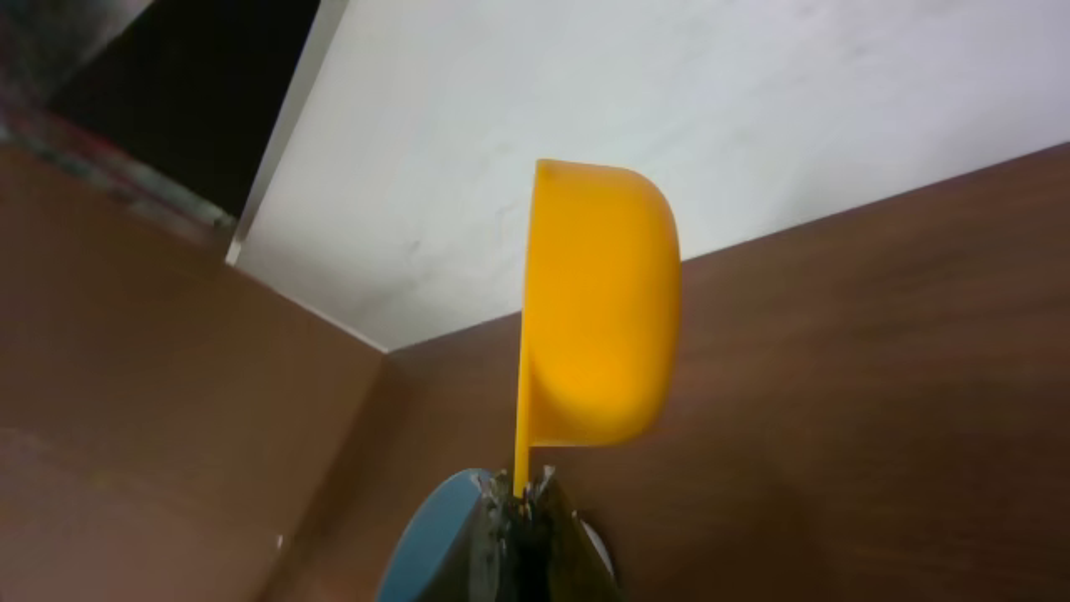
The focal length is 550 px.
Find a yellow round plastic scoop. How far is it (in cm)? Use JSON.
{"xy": [599, 328], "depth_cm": 9.5}
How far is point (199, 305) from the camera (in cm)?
102.9
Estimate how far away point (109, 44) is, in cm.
102.9
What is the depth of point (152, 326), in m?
0.979
